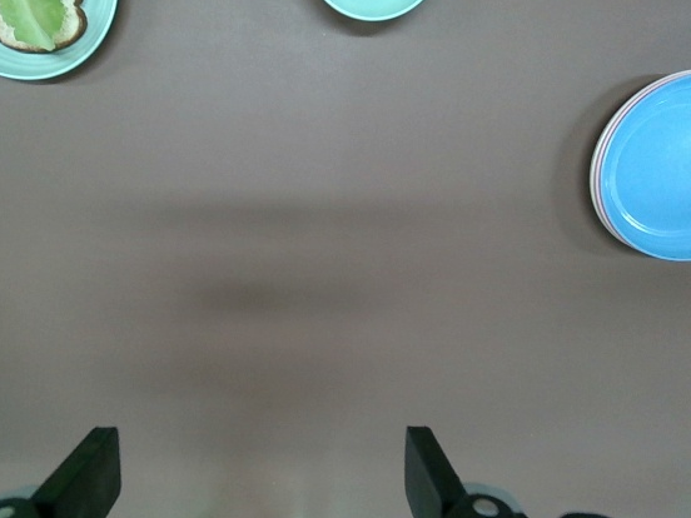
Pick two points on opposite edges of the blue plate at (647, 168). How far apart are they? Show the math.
True size ≈ 17.5 cm
Edge pixels: (639, 91), (639, 250)
Size in pixels = 250 - 91 = 159 px
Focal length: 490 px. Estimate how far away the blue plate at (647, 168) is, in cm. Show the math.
Depth = focal length * true size / size in pixels = 490 * 17.5 / 159 = 53.9 cm
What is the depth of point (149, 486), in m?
0.66
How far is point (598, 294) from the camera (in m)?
0.58
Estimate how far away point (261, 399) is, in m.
0.62
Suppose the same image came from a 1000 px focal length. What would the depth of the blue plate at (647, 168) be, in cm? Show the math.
Depth = focal length * true size / size in pixels = 1000 * 17.5 / 159 = 110.1 cm
